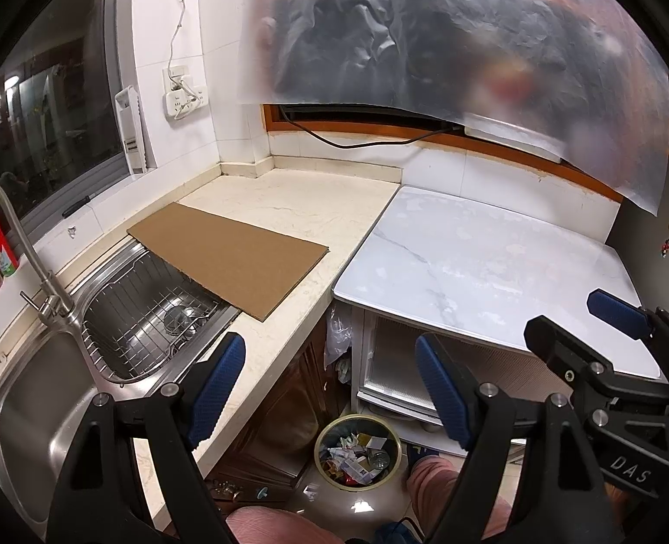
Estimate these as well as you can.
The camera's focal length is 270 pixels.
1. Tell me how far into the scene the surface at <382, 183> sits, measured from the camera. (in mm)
Roughly 675 mm.
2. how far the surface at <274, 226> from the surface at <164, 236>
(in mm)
Roughly 273 mm in a straight line.
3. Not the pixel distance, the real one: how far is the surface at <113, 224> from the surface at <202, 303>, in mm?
Best guess: 474 mm.
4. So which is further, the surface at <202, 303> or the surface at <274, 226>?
The surface at <274, 226> is deeper.
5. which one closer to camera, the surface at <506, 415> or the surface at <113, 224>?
The surface at <506, 415>, by the look of it.
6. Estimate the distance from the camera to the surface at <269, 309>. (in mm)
The depth is 357 mm.
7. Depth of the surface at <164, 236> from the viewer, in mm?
Somewhere near 528 mm.
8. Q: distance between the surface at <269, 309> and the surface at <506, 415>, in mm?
~330 mm
